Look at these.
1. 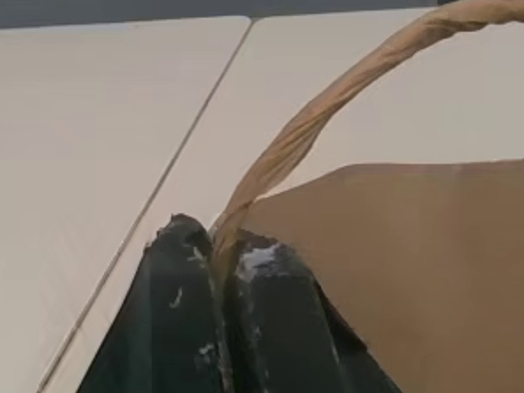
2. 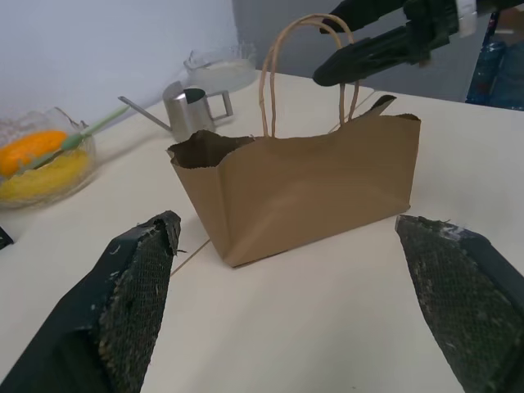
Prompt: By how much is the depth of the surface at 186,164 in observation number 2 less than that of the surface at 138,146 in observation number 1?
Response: 16.9 centimeters

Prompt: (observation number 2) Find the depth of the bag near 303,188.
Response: 29.2 centimeters

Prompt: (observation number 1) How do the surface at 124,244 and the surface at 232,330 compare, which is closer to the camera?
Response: The surface at 232,330

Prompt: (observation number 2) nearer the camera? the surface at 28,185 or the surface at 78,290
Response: The surface at 78,290

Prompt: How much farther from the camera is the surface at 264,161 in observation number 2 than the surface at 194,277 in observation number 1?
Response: 18.7 centimeters

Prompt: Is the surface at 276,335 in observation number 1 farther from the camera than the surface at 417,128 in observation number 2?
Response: Nope

